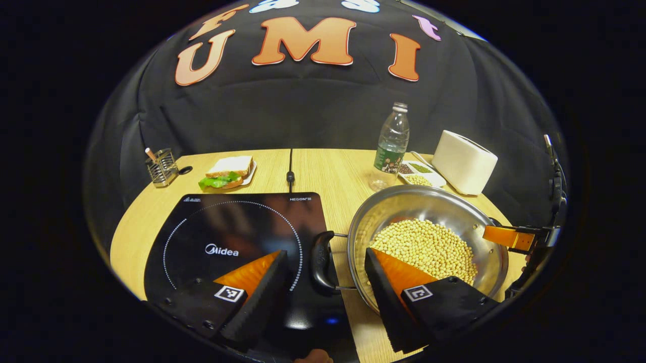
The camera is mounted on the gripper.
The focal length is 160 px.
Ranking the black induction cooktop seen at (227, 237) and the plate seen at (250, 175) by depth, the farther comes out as the plate.
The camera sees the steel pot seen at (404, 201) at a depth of two hundred fifty-five millimetres.
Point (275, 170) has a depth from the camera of four hundred twenty-six millimetres.
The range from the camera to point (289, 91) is five hundred three millimetres.
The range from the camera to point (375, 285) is ninety-six millimetres.
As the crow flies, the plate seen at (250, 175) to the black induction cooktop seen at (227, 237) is two hundred thirty-five millimetres.
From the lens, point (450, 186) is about three hundred ninety-four millimetres away.
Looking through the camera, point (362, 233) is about two hundred four millimetres away.
